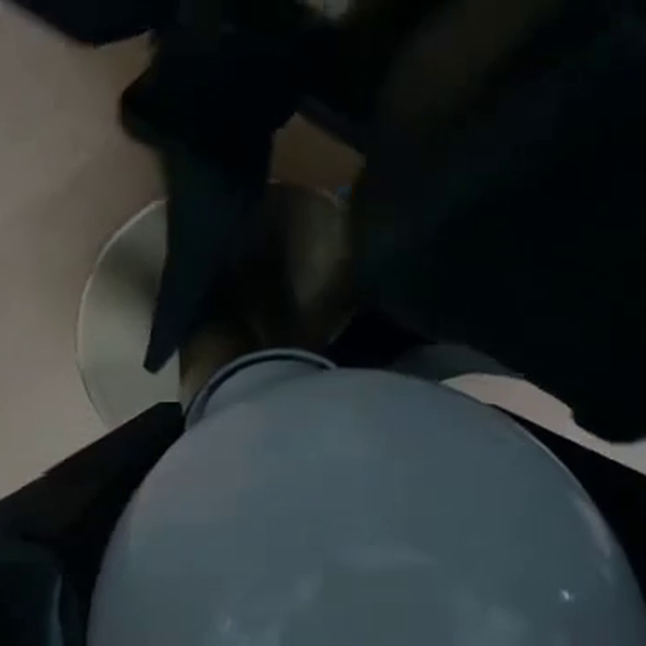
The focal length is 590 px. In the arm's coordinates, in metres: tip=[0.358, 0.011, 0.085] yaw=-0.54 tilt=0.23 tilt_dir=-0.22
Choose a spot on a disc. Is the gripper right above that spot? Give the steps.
Disc: at (131, 307)
Spot straight below the gripper: (243, 306)
Offset right in the image ~ -0.036 m
Offset up in the image ~ 0.000 m
Image right, in the arm's axes = (cos(yaw), sin(yaw)) = (cos(-0.54), sin(-0.54)) = (0.858, -0.514)
Image up, in the arm's axes = (-sin(yaw), cos(yaw)) = (0.514, 0.858)
Move = offset right * image right + offset up * image up = -0.036 * (0.858, -0.514) + 0.000 * (0.514, 0.858) = (-0.031, 0.019) m
New position = tip + move = (0.358, 0.011) + (-0.031, 0.019) = (0.327, 0.030) m
Distance to move = sqrt((-0.031)**2 + 0.019**2) = 0.036 m
Lined up (within 0.02 m)? 0.036 >= 0.02, so no
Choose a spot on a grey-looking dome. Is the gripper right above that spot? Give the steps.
Grey-looking dome: at (356, 503)
Spot straight below the gripper: (243, 306)
Offset right in the image ~ -0.012 m, after correcting for the viewing angle (in raw pixels, the point is right of the landing spot)
Offset up in the image ~ 0.014 m, after correcting for the viewing angle (in raw pixels, the point is below the landing spot)
Image right, in the arm's axes = (cos(yaw), sin(yaw)) = (cos(-0.54), sin(-0.54)) = (0.858, -0.514)
Image up, in the arm's axes = (-sin(yaw), cos(yaw)) = (0.514, 0.858)
Move = offset right * image right + offset up * image up = -0.012 * (0.858, -0.514) + 0.014 * (0.514, 0.858) = (-0.003, 0.018) m
New position = tip + move = (0.358, 0.011) + (-0.003, 0.018) = (0.355, 0.029) m
Distance to move = sqrt((-0.003)**2 + 0.018**2) = 0.018 m
Lined up (within 0.02 m)? 0.018 < 0.02, so yes
